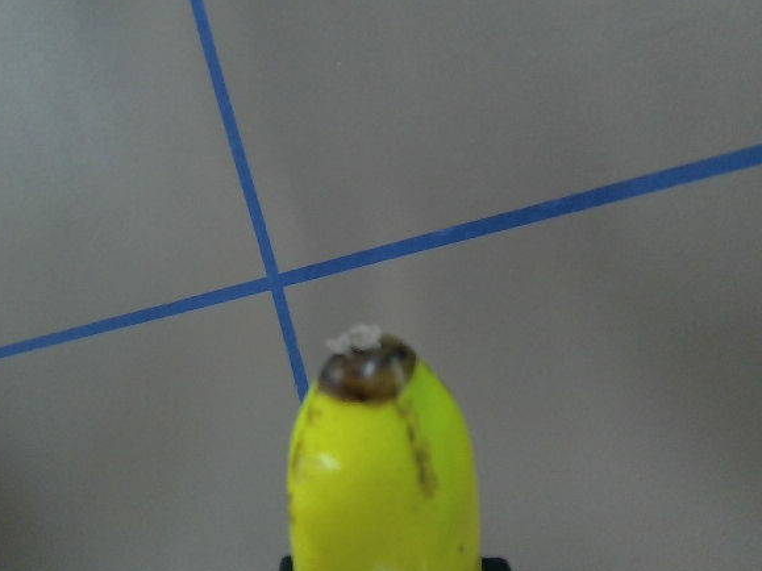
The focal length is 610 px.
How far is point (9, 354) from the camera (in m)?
0.542
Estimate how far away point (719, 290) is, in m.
0.319
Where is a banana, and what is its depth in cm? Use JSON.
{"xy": [383, 491], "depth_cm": 10.4}
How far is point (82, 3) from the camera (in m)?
0.474
